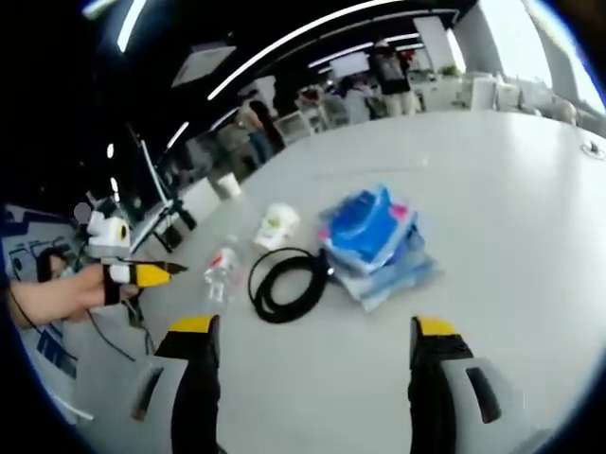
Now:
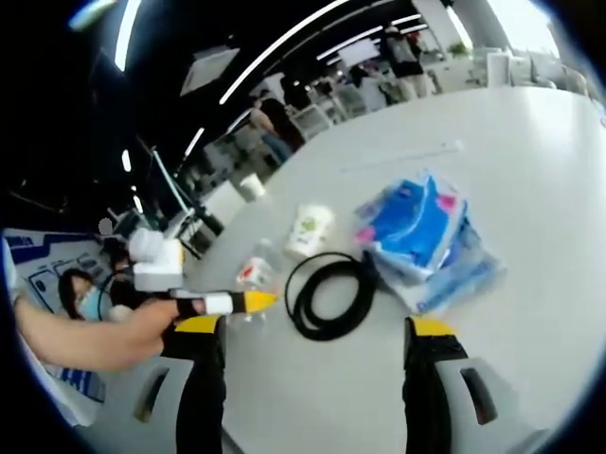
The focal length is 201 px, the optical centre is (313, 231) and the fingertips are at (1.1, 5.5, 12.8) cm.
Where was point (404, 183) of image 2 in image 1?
[363, 192]
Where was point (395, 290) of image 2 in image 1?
[342, 282]
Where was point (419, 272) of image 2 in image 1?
[364, 267]
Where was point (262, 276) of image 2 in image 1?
[231, 263]
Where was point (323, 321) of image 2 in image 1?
[278, 305]
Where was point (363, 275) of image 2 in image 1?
[317, 269]
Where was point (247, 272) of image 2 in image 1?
[216, 261]
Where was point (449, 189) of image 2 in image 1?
[402, 200]
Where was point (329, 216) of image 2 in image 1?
[295, 216]
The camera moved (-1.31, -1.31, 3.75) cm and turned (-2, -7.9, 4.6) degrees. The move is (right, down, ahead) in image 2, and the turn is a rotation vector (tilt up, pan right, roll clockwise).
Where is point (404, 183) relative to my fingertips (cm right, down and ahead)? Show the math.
In image 1: (363, 192)
Lens distortion: too large to triangulate
Estimated depth ≈ 26.8 cm
Right of the camera ≈ 13.5 cm
Down from the camera ≈ -7.1 cm
Offset = (right, down, depth) - fingertips = (13.5, -7.1, 26.8) - (1.1, 5.5, 12.8) = (12.4, -12.6, 14.0) cm
Between the fingers? no
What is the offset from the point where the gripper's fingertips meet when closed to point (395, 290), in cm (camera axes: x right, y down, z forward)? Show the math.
In image 1: (342, 282)
Lens distortion: too large to triangulate
Estimated depth ≈ 18.0 cm
Right of the camera ≈ 8.1 cm
Down from the camera ≈ 5.9 cm
Offset = (right, down, depth) - fingertips = (8.1, 5.9, 18.0) - (1.1, 5.5, 12.8) = (7.0, 0.4, 5.2) cm
Between the fingers? no
